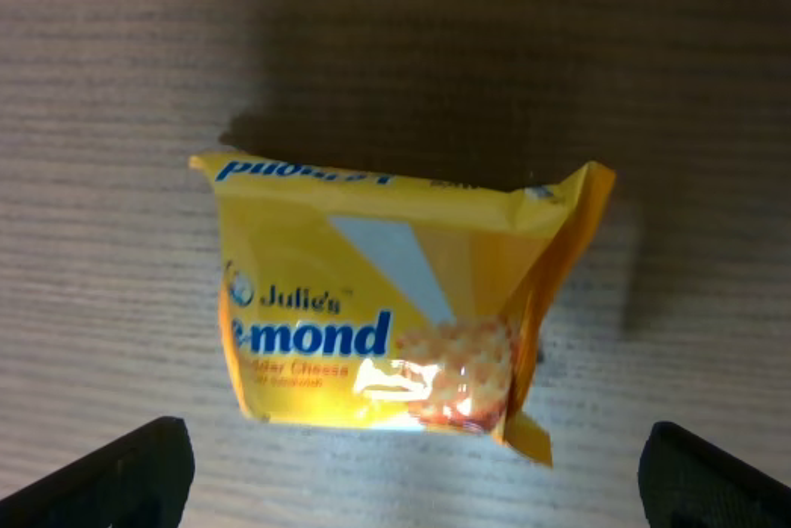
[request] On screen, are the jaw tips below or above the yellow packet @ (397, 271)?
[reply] below
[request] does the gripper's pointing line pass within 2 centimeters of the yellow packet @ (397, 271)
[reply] no
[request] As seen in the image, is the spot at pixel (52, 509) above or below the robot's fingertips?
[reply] below
